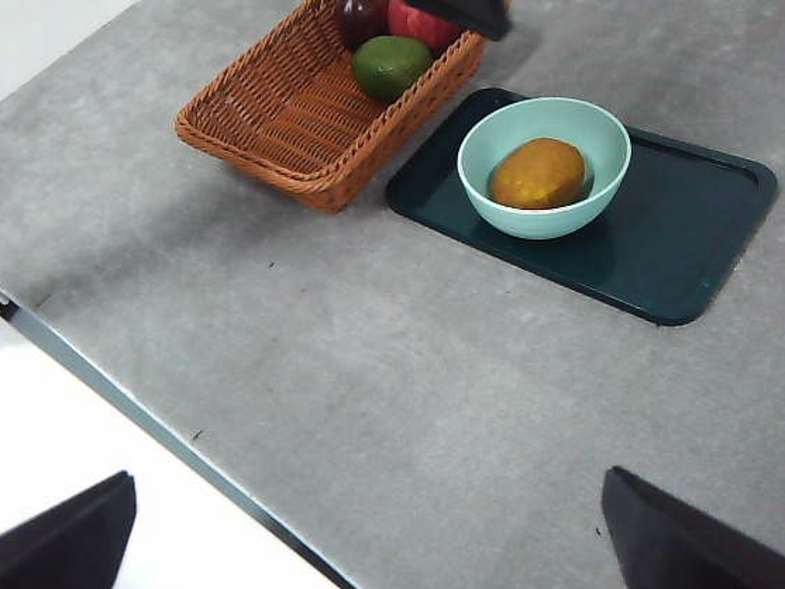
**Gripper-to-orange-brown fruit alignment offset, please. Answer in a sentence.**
You'd go 12 cm right and 2 cm up.

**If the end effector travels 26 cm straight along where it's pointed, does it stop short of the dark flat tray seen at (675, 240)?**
yes

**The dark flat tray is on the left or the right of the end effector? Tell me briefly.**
Right, as far as I can tell.

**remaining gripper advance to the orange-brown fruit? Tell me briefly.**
Around 36 cm forward.

